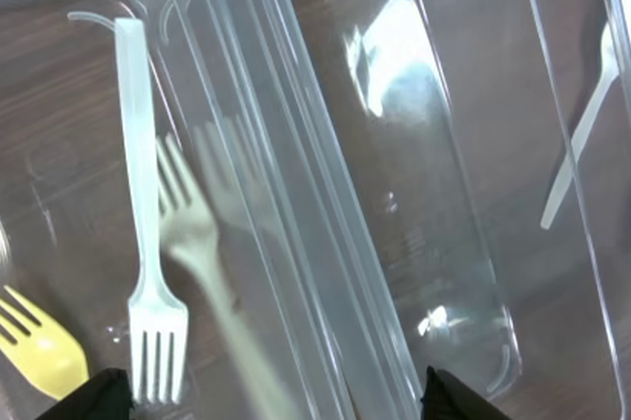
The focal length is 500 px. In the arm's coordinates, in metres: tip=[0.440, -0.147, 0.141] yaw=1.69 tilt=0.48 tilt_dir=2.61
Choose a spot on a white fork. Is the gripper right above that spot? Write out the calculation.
White fork: pixel (157, 310)
Where the gripper would land: (181, 263)
Error right in the image ≈ -0.012 m
Error up in the image ≈ -0.022 m
Image right, in the arm's axes = (cos(yaw), sin(yaw)) = (cos(1.69), sin(1.69)) = (-0.119, 0.993)
Image up, in the arm's axes = (-sin(yaw), cos(yaw)) = (-0.993, -0.119)
Move = error right · image right + error up · image up = -0.012 · (-0.119, 0.993) + (-0.022) · (-0.993, -0.119) = (0.023, -0.009) m
New position = tip + move = (0.440, -0.147) + (0.023, -0.009) = (0.463, -0.156) m
Distance to move = √(0.023² + (-0.009)²) = 0.025 m
Lined up (within 0.02 m)? 0.025 ≥ 0.02, so no
